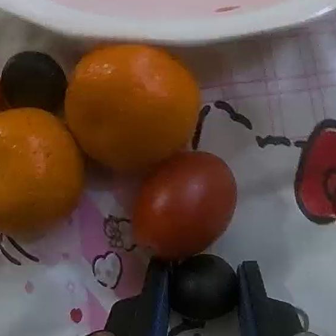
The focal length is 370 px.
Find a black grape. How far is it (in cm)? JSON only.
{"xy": [202, 285], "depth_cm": 10.9}
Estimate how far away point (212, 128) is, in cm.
13.1
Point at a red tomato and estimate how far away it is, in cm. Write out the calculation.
Pixel: (186, 203)
Edges: (142, 245), (227, 164)
Apparent span = sqrt((227 - 142)^2 + (245 - 164)^2) = 117 px
Real span ≈ 3.7 cm
Distance = focal length * real span / apparent span = 370 * 3.7 / 117 = 11.7 cm
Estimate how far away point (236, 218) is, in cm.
12.5
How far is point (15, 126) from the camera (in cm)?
10.3
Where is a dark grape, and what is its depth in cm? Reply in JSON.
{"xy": [33, 81], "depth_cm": 11.5}
